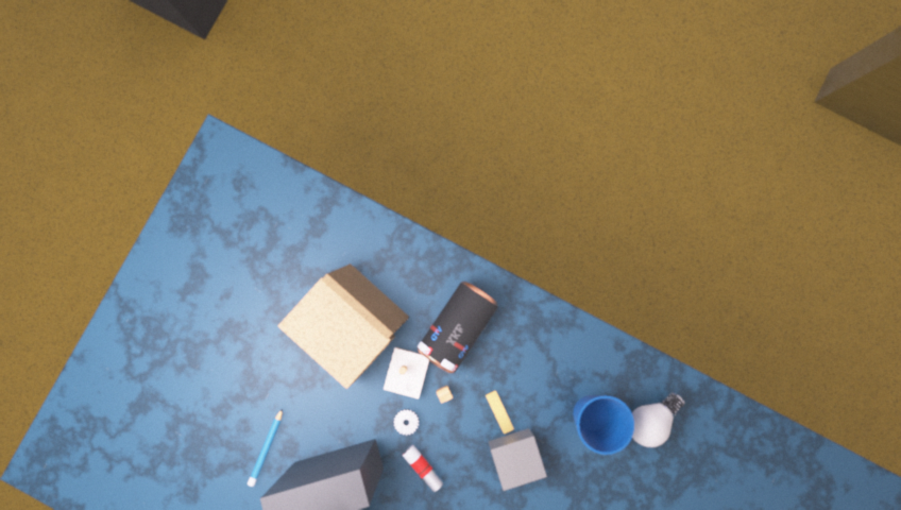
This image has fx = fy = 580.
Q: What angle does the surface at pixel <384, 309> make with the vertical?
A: 17°
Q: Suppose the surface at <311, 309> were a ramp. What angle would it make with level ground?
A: 0°
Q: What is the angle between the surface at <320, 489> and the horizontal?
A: 0°
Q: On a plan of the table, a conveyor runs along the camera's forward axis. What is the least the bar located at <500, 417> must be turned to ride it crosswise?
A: 65°
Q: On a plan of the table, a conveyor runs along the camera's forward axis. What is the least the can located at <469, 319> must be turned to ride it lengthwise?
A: 32°
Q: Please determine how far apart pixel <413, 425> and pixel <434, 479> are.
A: 3 inches
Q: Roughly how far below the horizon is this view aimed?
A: 86°
